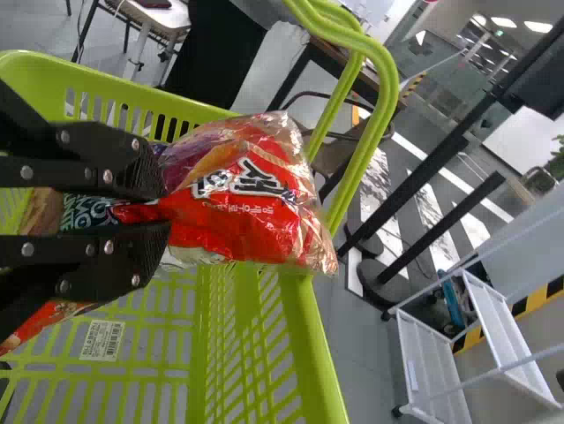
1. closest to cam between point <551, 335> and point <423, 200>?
point <551, 335>
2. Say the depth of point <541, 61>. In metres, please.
1.32
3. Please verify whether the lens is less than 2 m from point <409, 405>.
yes
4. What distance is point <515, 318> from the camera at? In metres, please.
1.64
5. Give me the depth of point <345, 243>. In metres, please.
2.02
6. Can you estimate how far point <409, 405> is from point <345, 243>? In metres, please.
0.88
